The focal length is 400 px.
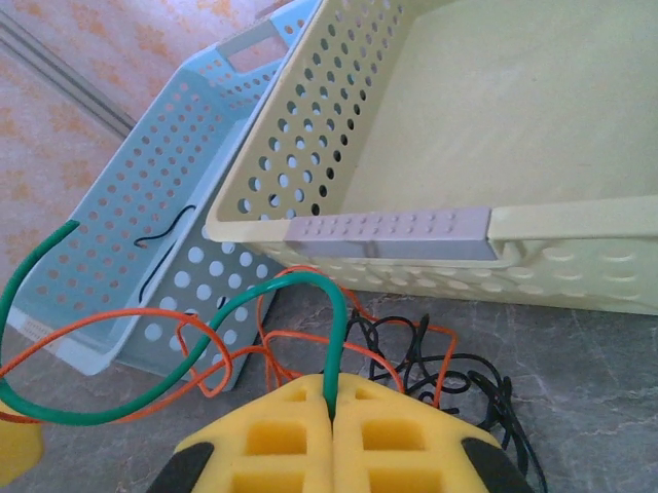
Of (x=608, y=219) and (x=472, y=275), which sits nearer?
(x=608, y=219)

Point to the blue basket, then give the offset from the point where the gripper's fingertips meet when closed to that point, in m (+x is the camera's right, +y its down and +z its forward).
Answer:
(123, 216), offset (-0.197, -0.061, 0.281)

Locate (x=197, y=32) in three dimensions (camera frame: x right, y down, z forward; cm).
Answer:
(-17.1, -26.7, 50.5)

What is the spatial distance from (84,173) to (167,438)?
22.97 inches

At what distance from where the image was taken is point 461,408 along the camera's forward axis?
0.17m

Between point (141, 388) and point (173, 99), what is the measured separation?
0.28 m

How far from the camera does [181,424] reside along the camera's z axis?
25.6cm

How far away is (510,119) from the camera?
23.0cm

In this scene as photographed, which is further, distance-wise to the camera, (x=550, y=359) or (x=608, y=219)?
(x=550, y=359)

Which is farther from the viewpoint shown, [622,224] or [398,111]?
[398,111]

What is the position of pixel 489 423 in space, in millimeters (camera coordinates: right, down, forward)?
(61, 71, 156)

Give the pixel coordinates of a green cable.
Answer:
(246,296)

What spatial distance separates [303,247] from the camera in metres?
0.16

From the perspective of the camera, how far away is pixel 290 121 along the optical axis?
244 mm

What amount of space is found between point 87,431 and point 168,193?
22.0 cm

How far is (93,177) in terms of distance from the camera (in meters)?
0.69

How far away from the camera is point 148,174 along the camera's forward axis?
39.2cm

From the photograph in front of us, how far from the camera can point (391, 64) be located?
325mm

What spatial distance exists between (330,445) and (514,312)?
0.14 m

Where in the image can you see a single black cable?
(159,238)
